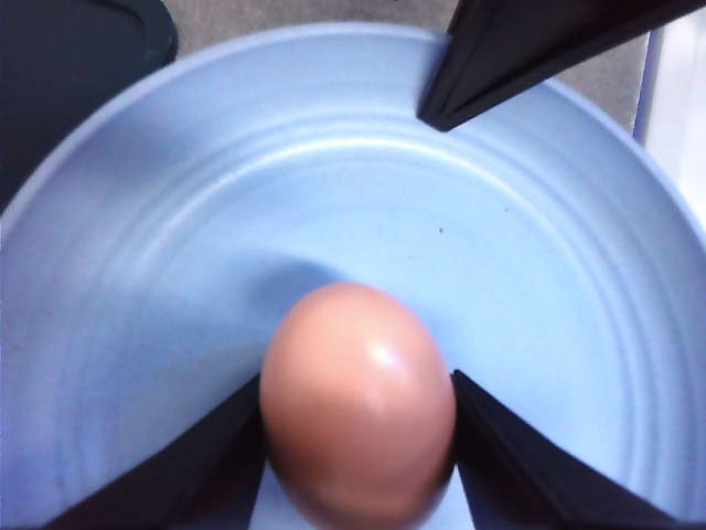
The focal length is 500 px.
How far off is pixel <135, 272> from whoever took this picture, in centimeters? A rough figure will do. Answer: Approximately 16 centimeters.
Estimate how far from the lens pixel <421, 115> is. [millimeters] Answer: That's 169 millimeters.
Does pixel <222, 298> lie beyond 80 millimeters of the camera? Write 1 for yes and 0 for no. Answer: 1
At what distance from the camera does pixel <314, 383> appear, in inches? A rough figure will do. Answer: Its depth is about 4 inches.
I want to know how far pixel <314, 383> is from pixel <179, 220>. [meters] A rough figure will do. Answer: Best guess: 0.09 meters.
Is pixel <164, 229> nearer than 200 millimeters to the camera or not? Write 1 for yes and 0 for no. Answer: 1
